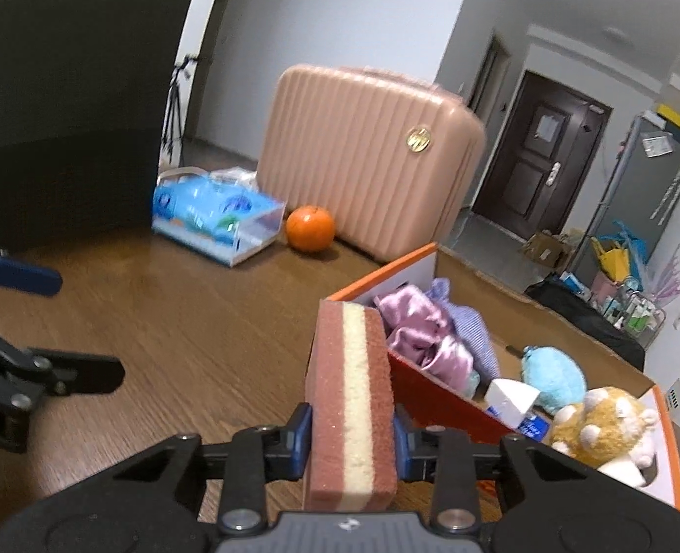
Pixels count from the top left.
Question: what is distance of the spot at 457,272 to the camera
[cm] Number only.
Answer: 40.8

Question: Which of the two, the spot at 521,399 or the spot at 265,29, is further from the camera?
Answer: spot at 265,29

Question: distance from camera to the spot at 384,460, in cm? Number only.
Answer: 10.3

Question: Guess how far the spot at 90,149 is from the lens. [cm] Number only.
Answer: 32.7

